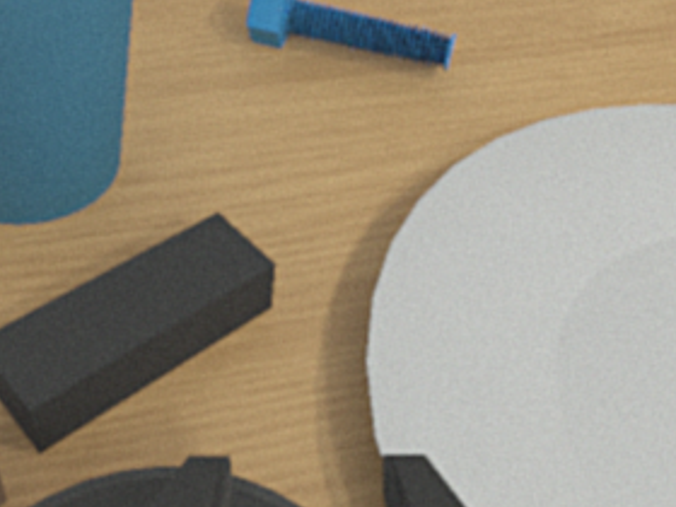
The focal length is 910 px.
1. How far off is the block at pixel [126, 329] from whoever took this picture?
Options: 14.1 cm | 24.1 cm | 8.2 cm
24.1 cm
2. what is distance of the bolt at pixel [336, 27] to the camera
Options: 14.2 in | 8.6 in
14.2 in
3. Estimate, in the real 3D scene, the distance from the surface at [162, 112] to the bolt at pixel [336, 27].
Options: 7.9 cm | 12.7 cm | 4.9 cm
7.9 cm
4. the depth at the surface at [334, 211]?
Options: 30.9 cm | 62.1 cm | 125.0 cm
30.9 cm
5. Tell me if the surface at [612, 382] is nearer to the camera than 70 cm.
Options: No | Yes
Yes
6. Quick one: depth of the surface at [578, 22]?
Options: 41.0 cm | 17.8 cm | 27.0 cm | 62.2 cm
41.0 cm
